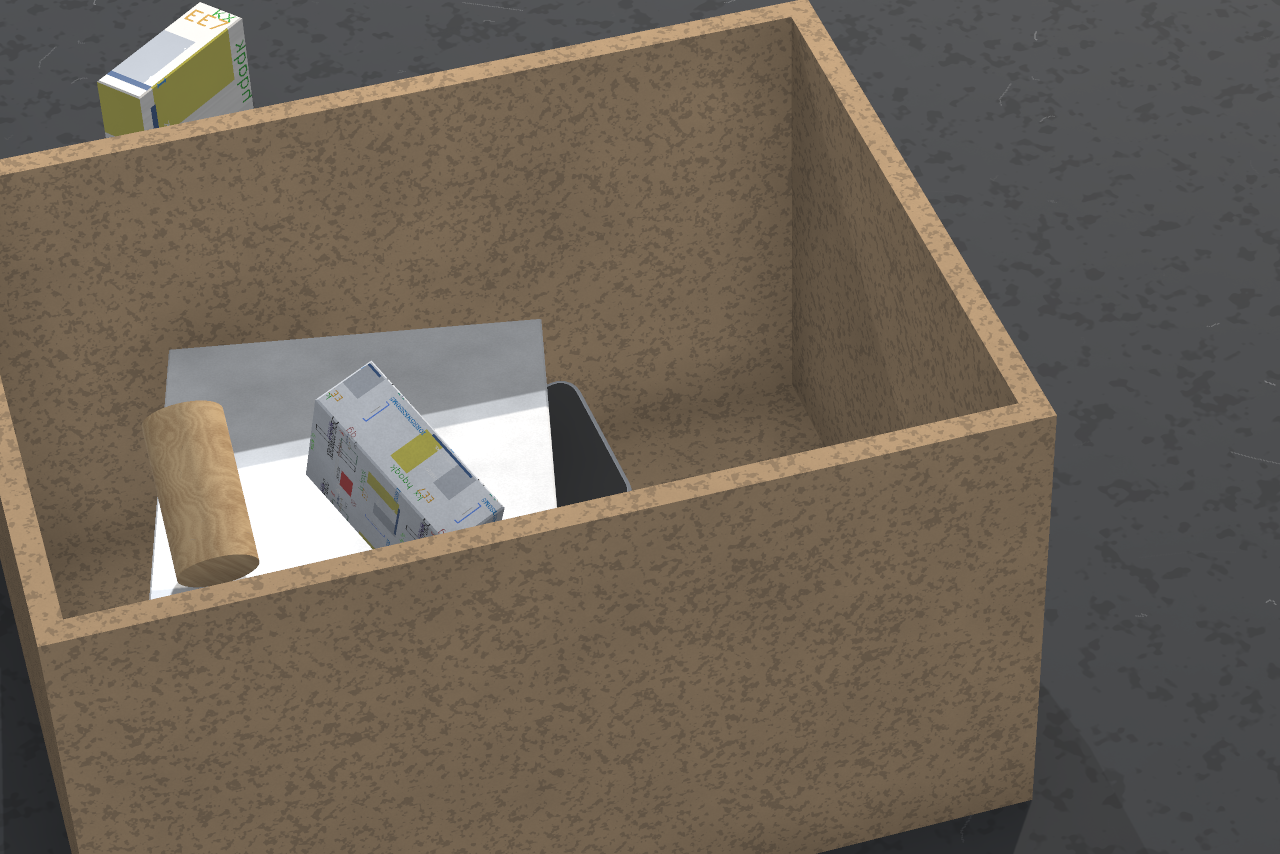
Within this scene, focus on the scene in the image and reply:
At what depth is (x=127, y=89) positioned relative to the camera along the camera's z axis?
1812 mm

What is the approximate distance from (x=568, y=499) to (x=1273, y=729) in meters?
0.33

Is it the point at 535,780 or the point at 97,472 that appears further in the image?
the point at 97,472

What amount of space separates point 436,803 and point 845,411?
327mm

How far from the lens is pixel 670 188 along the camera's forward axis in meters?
1.63

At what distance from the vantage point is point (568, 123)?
5.203 feet

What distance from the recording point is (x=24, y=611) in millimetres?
1388

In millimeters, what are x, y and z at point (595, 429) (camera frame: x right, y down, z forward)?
(-20, 1, 1611)

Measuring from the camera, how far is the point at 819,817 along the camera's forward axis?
4.888 feet

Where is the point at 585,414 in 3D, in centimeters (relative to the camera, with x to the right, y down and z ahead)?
(-2.5, -0.6, 161.5)

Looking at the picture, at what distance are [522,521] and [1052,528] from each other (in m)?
0.39

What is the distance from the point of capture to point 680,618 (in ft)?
4.56

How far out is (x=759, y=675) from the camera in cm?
142.3

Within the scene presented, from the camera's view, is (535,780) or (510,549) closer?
(510,549)

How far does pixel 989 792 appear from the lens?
4.961 ft

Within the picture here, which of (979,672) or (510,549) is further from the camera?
(979,672)

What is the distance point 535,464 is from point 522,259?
0.558ft

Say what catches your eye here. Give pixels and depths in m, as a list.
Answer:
- cylinder (200, 494): 1.406 m
